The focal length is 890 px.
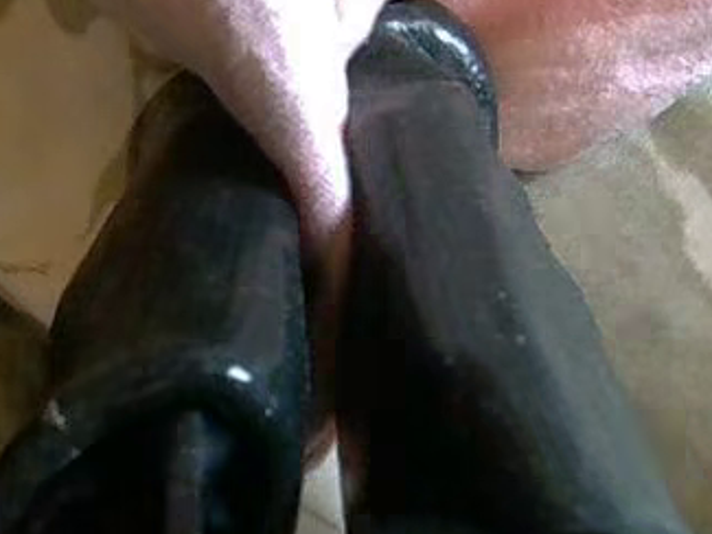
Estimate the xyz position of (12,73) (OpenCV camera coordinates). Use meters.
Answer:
(-0.038, -0.021, 0.093)

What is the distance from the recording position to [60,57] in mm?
87

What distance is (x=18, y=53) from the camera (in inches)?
3.56

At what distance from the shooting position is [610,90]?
9.7 centimetres

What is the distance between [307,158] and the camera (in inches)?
2.42

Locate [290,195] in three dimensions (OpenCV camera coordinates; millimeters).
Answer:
(-5, -5, 61)

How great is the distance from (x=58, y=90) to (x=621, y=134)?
0.212 feet

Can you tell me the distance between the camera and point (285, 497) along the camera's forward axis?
65 millimetres

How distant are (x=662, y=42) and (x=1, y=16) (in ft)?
0.228

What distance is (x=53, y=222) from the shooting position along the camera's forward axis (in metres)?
0.106

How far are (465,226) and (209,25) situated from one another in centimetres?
2.2

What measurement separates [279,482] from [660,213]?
0.064 m

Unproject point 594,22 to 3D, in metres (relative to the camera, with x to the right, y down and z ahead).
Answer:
(0.025, -0.025, 0.092)

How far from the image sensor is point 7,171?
103 mm

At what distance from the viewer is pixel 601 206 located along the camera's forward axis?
4.26 inches

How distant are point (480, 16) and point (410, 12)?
0.011 meters

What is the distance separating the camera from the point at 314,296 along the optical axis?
6.4 centimetres
